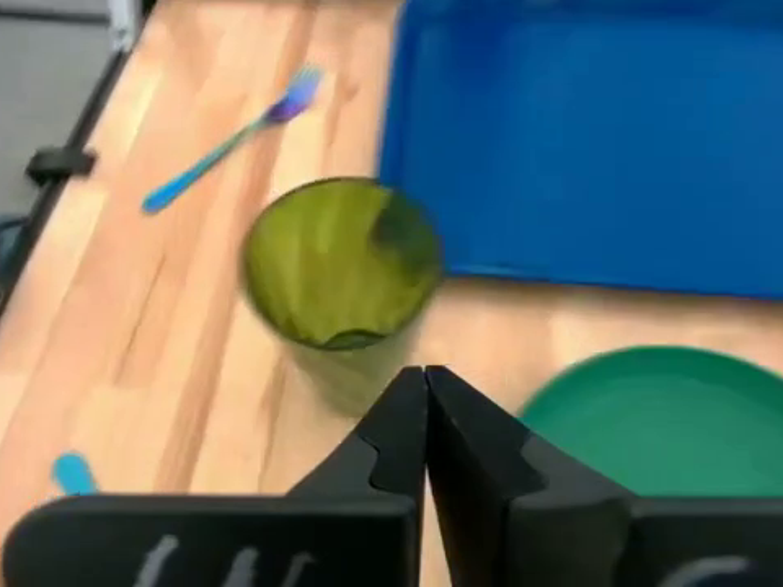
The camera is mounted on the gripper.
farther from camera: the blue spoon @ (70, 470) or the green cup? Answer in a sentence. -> Of the blue spoon @ (70, 470) and the green cup, the one farther from the camera is the blue spoon.
